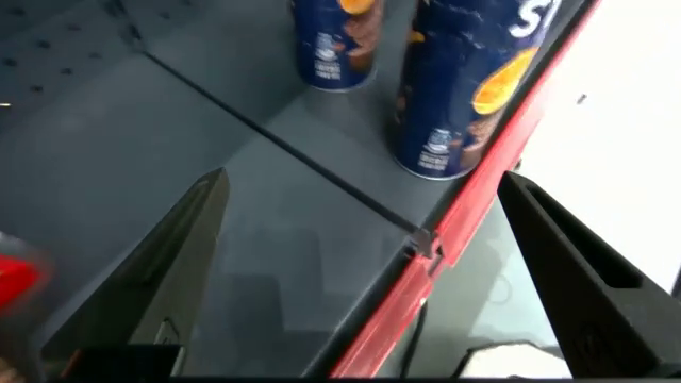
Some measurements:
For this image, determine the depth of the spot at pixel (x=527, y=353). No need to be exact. 34in
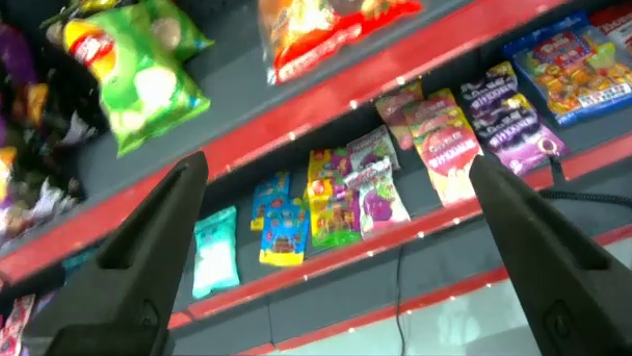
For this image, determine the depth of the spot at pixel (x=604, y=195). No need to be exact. 35in
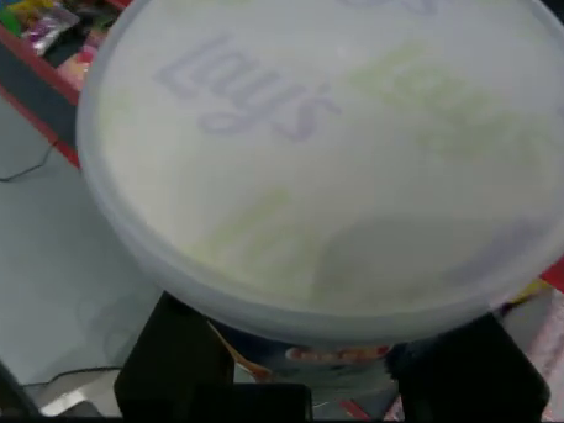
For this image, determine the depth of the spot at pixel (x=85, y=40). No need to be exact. 40in
